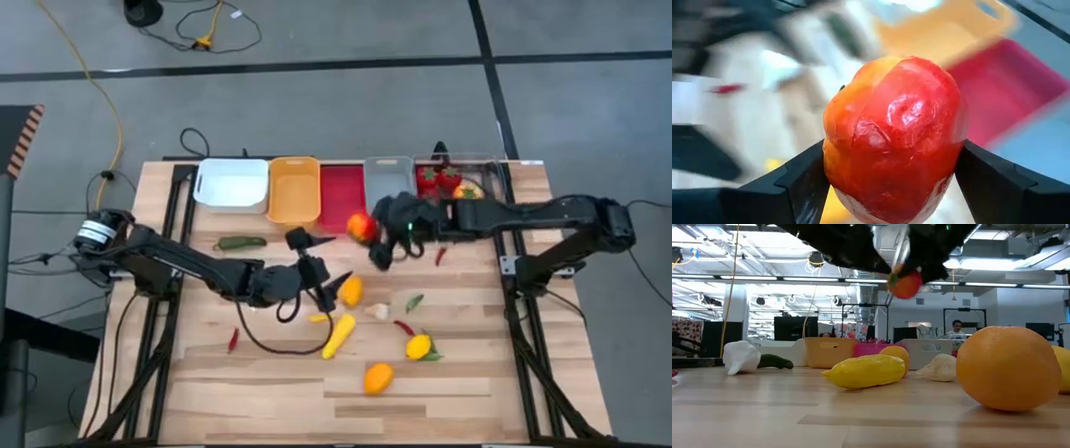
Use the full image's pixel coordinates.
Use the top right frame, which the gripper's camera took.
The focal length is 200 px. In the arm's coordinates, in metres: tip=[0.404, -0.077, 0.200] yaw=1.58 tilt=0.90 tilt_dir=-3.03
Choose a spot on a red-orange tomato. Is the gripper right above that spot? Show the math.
Red-orange tomato: pixel (893, 137)
Where the gripper would land: (892, 147)
Error right in the image ≈ 0.002 m
Error up in the image ≈ -0.013 m (measured in the arm's xy plane; from this camera angle, the point appears above the landing spot)
Image right, in the arm's axes = (cos(yaw), sin(yaw)) = (cos(1.58), sin(1.58)) = (-0.009, 1.000)
Image up, in the arm's axes = (-sin(yaw), cos(yaw)) = (-1.000, -0.009)
Move = error right · image right + error up · image up = 0.002 · (-0.009, 1.000) + (-0.013) · (-1.000, -0.009) = (0.013, 0.002) m
New position = tip + move = (0.404, -0.077) + (0.013, 0.002) = (0.417, -0.075) m
Distance to move = √(0.013² + 0.002²) = 0.013 m
Lined up (within 0.02 m)? 0.013 < 0.02, so yes
